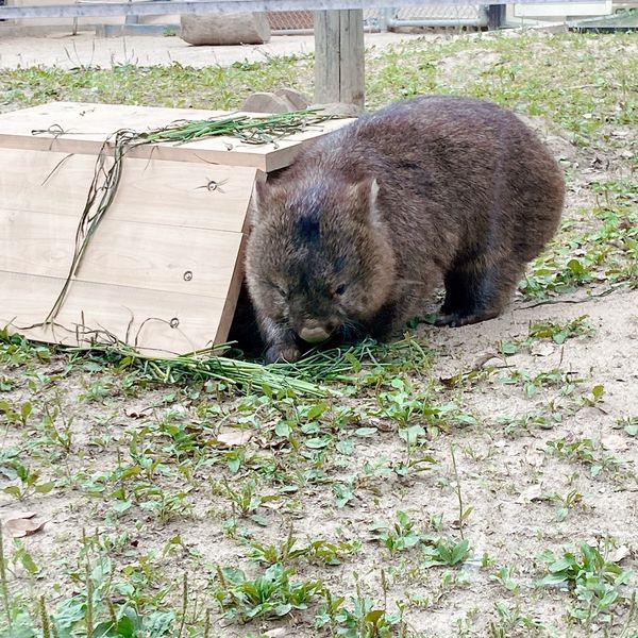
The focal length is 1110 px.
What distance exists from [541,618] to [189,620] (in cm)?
84

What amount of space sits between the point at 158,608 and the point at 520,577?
913 mm

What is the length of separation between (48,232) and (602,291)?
253 centimetres

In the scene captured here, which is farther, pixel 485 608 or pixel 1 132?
pixel 1 132

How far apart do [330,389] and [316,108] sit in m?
2.08

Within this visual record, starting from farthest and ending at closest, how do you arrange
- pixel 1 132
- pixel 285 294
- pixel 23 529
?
1. pixel 1 132
2. pixel 285 294
3. pixel 23 529

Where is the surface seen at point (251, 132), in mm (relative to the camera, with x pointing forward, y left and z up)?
(5027, 306, 845)

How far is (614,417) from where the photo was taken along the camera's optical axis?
146 inches

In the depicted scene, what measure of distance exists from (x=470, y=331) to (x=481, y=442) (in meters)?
1.32

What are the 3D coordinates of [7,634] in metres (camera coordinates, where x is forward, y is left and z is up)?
(2.29, 0.64, -0.65)

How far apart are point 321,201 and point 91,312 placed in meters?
1.11

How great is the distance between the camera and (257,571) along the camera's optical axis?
289cm

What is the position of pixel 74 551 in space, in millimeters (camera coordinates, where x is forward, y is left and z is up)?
(2994, 658, -626)

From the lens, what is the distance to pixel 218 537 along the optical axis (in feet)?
10.1

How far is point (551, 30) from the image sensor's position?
489 inches

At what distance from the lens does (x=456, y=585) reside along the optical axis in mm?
2797

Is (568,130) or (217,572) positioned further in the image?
(568,130)

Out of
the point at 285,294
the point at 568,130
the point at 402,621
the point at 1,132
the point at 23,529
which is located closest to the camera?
the point at 402,621

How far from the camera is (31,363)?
4500mm

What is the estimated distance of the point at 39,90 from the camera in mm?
9188

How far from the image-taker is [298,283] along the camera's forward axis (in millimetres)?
4312

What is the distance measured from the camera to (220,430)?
12.6 feet
